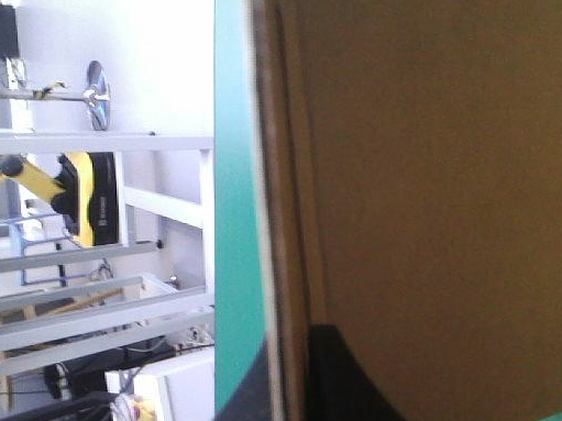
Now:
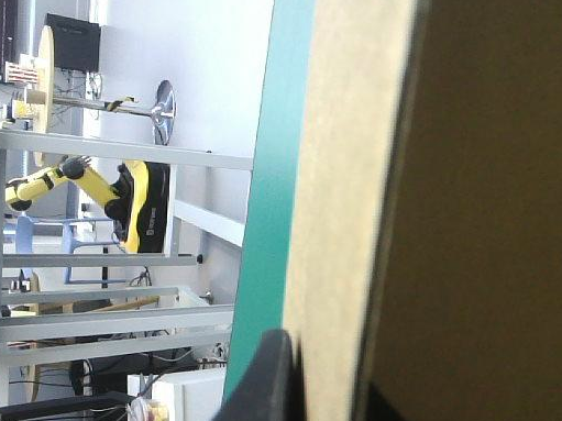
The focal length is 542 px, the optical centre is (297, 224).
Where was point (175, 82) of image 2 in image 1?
[105, 62]
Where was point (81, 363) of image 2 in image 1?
[55, 366]
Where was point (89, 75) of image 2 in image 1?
[10, 62]
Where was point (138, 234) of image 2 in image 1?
[90, 226]
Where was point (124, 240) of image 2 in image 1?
[77, 233]
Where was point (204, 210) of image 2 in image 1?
[156, 194]
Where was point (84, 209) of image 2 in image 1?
[28, 205]
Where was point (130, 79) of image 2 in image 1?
[55, 62]
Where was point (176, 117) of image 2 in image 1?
[111, 99]
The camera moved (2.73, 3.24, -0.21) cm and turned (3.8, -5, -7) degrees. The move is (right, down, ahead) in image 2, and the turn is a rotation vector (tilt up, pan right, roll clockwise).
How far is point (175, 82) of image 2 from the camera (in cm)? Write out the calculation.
Match in image 1: (105, 62)
Lens distortion: small
Corrected for the turn = (105, 62) rotated by (-3.8, 5, 7) degrees = (178, 86)
Parallax in y = 86 - 82 = 4 px, too small to triangulate
Depth by eye ≈ 330.0 cm
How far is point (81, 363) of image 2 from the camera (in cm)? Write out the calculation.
Match in image 1: (55, 366)
Lens distortion: small
Corrected for the turn = (55, 366) rotated by (-3.8, 5, 7) degrees = (89, 372)
Parallax in y = 372 - 363 = 9 px, too small to triangulate
Depth by eye ≈ 188.1 cm
